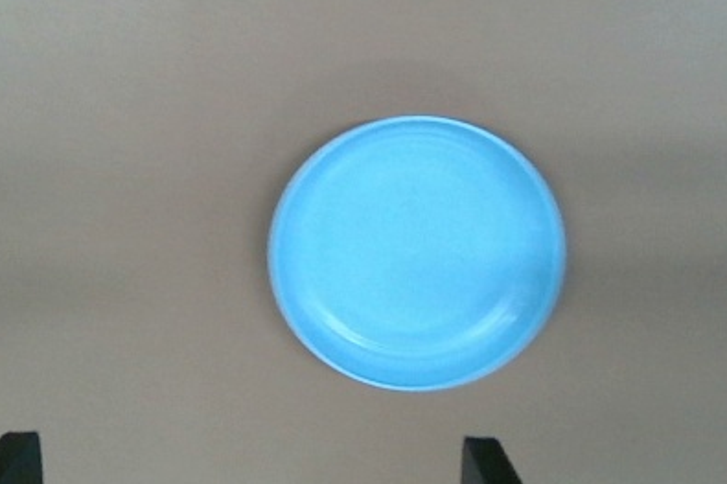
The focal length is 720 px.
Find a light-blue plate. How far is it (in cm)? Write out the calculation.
Location: (418, 230)
Edge pixels: (269, 253), (564, 253)
Apparent size = 564 - 269 = 295 px
Actual size: about 20.4 cm
Depth = focal length * actual size / apparent size = 720 * 20.4 / 295 = 49.8 cm
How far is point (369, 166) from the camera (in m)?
0.498
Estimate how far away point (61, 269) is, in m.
0.530
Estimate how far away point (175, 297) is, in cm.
53.0
